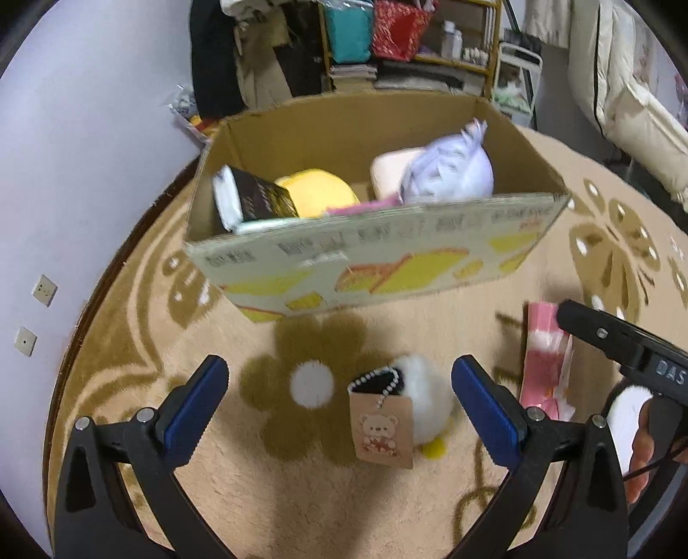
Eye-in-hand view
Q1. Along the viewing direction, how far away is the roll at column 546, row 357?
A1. Roughly 0.159 m from the viewpoint.

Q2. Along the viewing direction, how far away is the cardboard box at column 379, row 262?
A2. Roughly 0.157 m from the viewpoint.

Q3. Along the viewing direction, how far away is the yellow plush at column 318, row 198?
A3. Roughly 0.207 m from the viewpoint.

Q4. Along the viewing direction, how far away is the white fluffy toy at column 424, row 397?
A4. Roughly 0.137 m from the viewpoint.

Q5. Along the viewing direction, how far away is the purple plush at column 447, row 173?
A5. Roughly 0.116 m from the viewpoint.

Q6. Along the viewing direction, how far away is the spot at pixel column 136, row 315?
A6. Roughly 0.230 m from the viewpoint.

